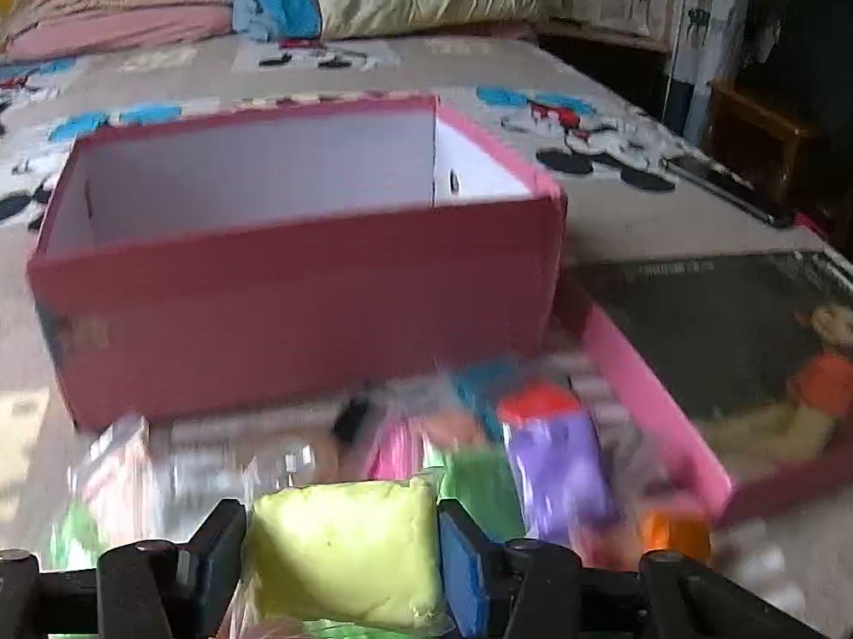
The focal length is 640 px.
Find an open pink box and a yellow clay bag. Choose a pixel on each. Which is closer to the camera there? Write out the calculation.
Open pink box: at (298, 292), depth ≈ 30.8 cm
Yellow clay bag: at (347, 549), depth ≈ 13.6 cm
Comparison: 13.6 < 30.8
Closer: yellow clay bag
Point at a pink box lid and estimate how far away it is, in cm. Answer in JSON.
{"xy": [763, 381], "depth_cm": 30.6}
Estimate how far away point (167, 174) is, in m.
0.453
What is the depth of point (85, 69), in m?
1.067
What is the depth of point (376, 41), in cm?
114.7
